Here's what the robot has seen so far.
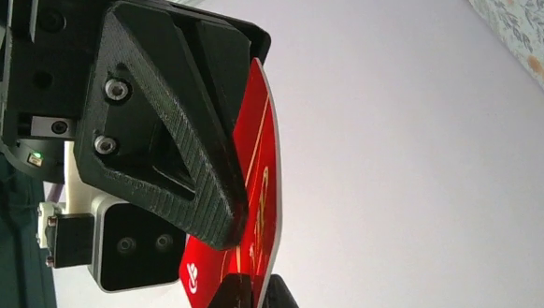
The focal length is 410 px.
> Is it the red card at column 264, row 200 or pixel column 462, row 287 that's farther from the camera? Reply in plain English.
Pixel column 462, row 287 sits farther back.
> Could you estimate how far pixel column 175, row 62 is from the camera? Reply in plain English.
115 millimeters from the camera.
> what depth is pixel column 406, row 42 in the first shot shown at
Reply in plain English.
Depth: 742 millimeters.
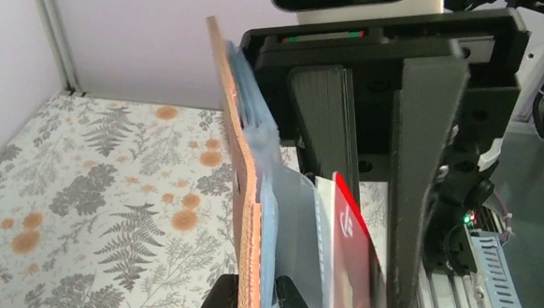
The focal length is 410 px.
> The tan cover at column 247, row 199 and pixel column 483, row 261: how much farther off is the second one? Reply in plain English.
Looks like 518 millimeters.
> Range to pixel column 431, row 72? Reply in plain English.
126 millimeters.
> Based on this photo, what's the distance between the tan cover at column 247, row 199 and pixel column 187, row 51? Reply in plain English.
roughly 815 millimeters
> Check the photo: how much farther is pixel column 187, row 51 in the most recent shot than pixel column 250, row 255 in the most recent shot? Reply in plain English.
Pixel column 187, row 51 in the most recent shot is farther by 772 millimeters.
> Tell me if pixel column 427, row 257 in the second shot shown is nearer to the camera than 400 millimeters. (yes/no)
No
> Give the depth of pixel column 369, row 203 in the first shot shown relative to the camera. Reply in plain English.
Close to 667 millimeters.
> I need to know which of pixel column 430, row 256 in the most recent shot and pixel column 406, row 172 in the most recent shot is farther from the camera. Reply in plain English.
Pixel column 430, row 256 in the most recent shot lies farther out.
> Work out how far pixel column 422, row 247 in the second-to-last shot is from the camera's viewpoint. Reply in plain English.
It's about 622 millimeters away.
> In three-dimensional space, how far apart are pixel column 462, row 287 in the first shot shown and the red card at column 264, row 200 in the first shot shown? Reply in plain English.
Estimated: 591 millimeters.
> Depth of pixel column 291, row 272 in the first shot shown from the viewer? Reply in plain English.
667 millimeters.
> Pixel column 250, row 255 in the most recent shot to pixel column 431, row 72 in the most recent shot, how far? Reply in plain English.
Looks like 85 millimeters.
